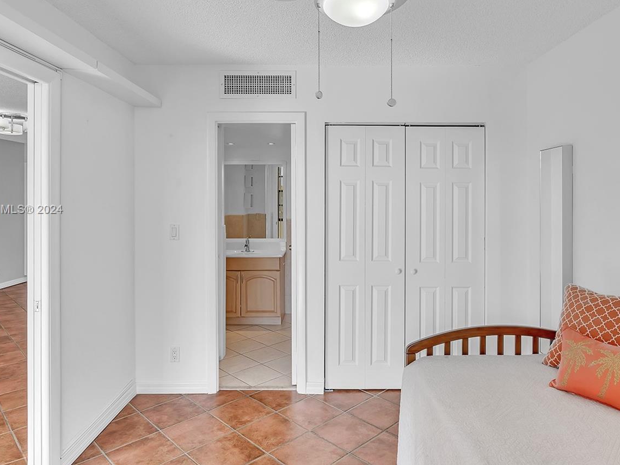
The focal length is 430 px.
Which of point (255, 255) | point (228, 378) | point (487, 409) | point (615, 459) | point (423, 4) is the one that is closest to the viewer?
point (615, 459)

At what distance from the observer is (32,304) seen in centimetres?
230

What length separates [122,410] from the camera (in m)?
3.12

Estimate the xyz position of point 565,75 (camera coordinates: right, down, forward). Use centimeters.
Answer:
(164, -100, 265)

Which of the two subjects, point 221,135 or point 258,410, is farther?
point 221,135

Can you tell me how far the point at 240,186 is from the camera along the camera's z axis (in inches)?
213

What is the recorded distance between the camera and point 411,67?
10.4ft

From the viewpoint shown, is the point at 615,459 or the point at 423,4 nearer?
the point at 615,459

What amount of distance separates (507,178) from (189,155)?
8.00ft

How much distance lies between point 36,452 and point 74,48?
206cm

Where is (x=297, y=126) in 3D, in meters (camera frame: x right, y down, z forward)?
(-0.09, -0.81, 3.25)

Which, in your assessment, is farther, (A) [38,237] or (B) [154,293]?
(B) [154,293]

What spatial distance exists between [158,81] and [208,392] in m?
2.40

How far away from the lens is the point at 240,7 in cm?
225

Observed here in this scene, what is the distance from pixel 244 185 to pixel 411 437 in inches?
154

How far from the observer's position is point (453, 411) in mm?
1791

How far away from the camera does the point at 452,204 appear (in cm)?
330

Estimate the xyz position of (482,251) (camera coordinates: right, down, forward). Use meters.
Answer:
(1.34, 0.15, 3.33)

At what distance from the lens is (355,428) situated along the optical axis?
2828mm

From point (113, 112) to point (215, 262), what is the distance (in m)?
1.27

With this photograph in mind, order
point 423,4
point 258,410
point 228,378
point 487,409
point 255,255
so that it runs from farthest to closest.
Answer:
point 255,255 > point 228,378 > point 258,410 > point 423,4 > point 487,409

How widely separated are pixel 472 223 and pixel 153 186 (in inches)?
97.3

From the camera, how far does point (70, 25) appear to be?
93.4 inches
